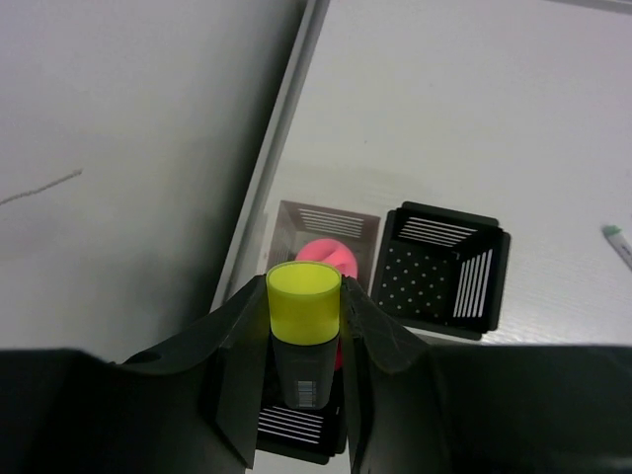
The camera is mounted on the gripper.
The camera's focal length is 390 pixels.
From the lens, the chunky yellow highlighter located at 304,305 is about 0.13 metres away.
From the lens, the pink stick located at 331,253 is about 0.25 metres away.
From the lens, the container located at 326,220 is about 0.31 metres away.
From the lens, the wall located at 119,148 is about 0.30 metres away.
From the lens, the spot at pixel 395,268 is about 0.37 metres away.
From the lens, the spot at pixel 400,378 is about 0.04 metres away.
